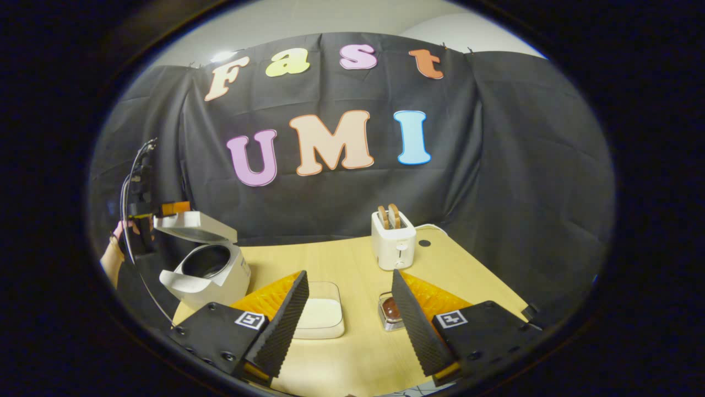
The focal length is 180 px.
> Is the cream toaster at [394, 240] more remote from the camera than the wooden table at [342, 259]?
no
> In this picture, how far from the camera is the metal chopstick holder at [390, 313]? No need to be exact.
Roughly 32 centimeters from the viewpoint.
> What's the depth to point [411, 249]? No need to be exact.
I'd estimate 54 centimeters.
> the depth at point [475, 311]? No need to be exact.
Depth: 6 centimeters.
